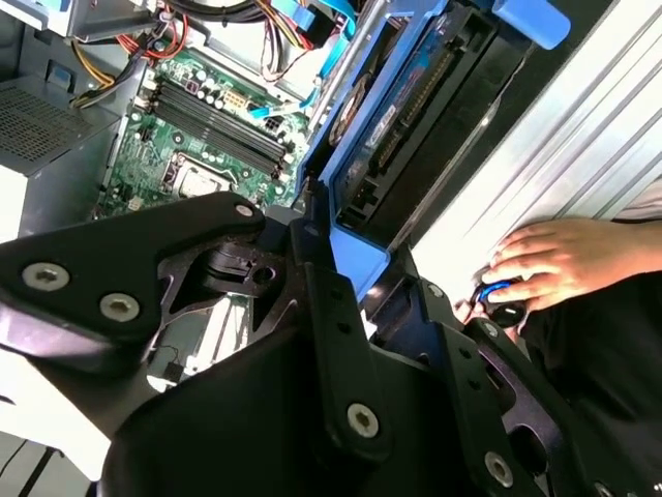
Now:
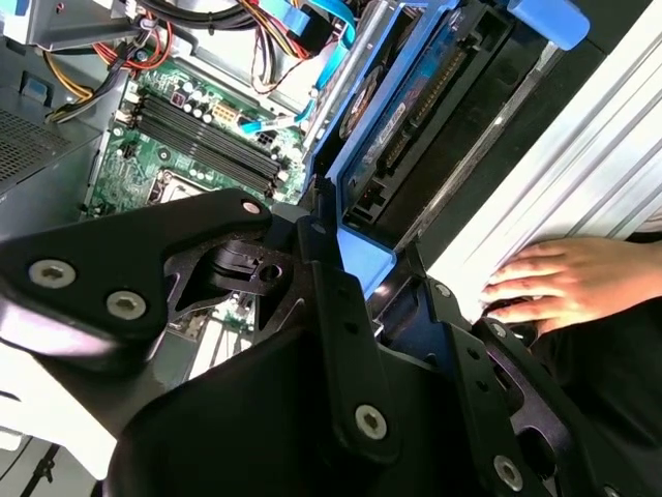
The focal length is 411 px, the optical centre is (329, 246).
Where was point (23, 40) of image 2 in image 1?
[64, 33]
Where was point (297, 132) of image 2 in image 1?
[302, 117]
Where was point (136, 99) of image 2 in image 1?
[153, 86]
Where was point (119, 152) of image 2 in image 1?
[137, 136]
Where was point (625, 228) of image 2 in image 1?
[610, 209]
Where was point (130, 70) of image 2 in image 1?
[149, 59]
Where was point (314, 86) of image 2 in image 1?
[318, 75]
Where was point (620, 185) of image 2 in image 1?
[605, 170]
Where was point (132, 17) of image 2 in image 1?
[153, 10]
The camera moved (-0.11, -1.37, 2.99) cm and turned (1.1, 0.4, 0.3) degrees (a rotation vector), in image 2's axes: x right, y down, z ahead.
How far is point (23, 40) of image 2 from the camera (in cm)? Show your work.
Match in image 1: (64, 33)
Lens distortion: small
Corrected for the turn = (64, 33) rotated by (-1.1, -0.4, -0.3) degrees = (61, 43)
Shift in x = 61 - 23 = 38 px
Pixels from centre = 61 - 329 = -268 px
Depth = (focal length * move right - pixels from centre * move ahead) / shift = (411 * (-0.11) - (-268) * 2.99) / 38 = (-45.21 - (-801.32)) / 38 = 756.11 / 38 = 19.9 cm
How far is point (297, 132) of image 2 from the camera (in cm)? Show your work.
Match in image 1: (302, 117)
Lens distortion: small
Corrected for the turn = (302, 117) rotated by (-1.1, -0.4, -0.3) degrees = (299, 126)
Shift in y = 126 - 132 = -6 px, too small to triangulate
Depth by eye ≈ 37.5 cm
